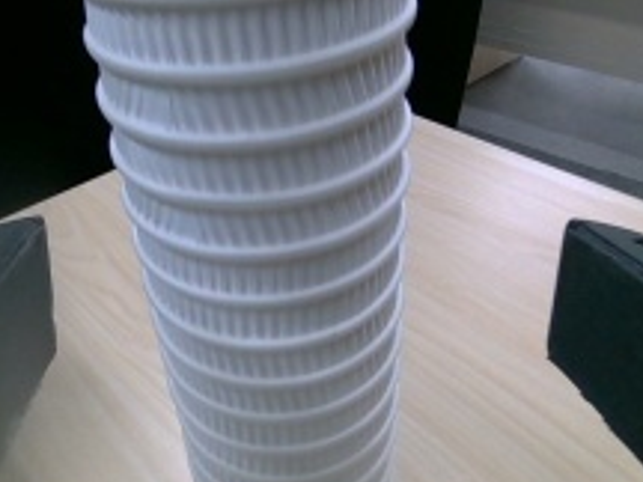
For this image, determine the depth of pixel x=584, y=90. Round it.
approx. 209 cm

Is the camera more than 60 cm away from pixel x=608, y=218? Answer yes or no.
no

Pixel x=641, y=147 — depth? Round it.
approx. 185 cm

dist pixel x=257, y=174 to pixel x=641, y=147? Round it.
approx. 194 cm

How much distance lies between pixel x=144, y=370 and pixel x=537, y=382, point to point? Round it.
approx. 23 cm

